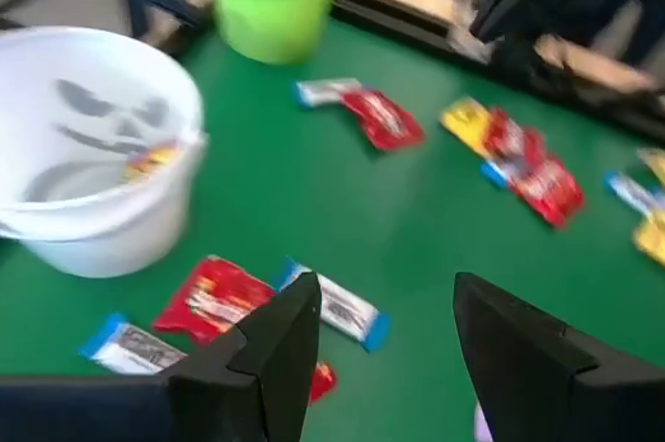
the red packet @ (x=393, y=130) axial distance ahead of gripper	35.7cm.
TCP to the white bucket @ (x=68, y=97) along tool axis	21.4cm.
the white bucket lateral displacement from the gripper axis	Left: 22.1cm.
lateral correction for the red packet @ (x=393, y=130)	Right.
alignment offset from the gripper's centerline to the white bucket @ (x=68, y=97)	Left: 22.1cm, up: 4.0cm.
